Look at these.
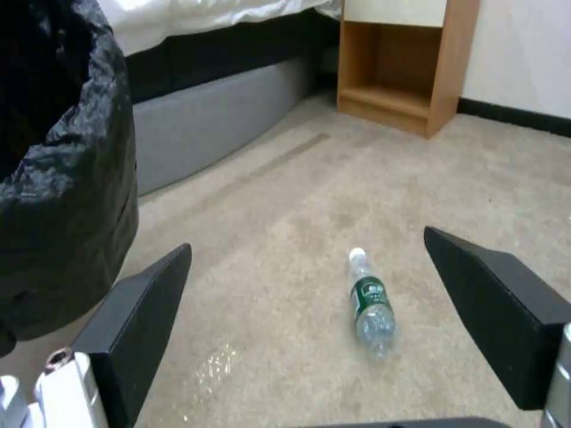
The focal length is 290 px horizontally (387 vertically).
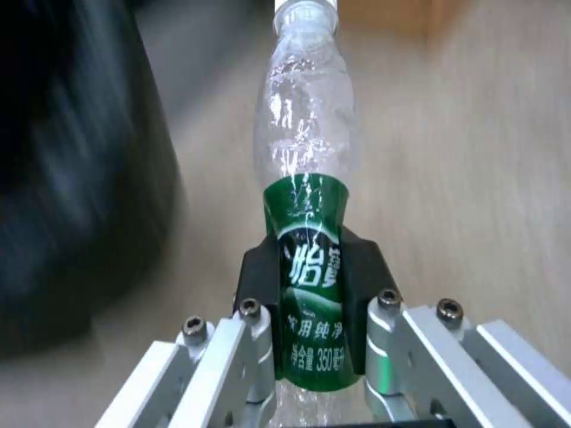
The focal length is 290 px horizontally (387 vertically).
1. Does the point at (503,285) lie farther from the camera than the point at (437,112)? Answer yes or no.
No
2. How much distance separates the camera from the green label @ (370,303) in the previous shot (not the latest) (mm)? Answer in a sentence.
The range from the camera to the green label @ (370,303) in the previous shot (not the latest) is 428 mm.
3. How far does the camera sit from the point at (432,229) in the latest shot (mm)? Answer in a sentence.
The camera's distance to the point at (432,229) in the latest shot comes out to 508 mm.
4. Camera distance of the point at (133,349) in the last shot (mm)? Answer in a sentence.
The distance from the camera to the point at (133,349) in the last shot is 392 mm.
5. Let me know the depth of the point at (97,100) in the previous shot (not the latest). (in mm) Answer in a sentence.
As far as I can tell, the point at (97,100) in the previous shot (not the latest) is 267 mm from the camera.
